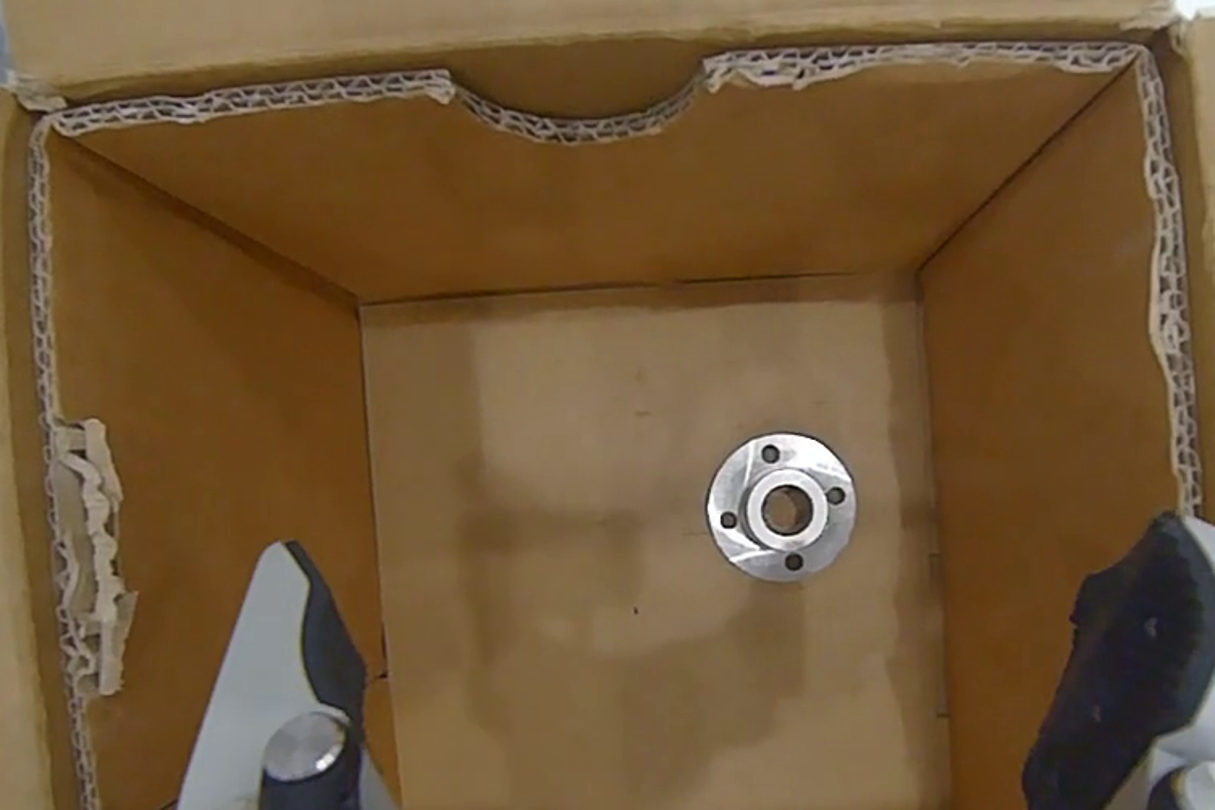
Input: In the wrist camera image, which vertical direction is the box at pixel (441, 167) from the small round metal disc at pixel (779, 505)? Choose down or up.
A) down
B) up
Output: B
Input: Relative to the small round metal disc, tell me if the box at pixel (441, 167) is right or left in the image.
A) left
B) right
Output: A
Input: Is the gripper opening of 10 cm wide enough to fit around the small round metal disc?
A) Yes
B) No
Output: A
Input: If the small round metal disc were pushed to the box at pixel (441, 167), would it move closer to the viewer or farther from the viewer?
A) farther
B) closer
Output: B
